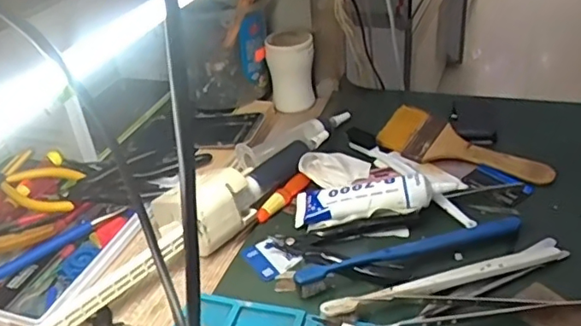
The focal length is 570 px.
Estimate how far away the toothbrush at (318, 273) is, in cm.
44.1
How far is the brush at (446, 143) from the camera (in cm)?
55.2
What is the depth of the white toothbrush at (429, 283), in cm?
41.7
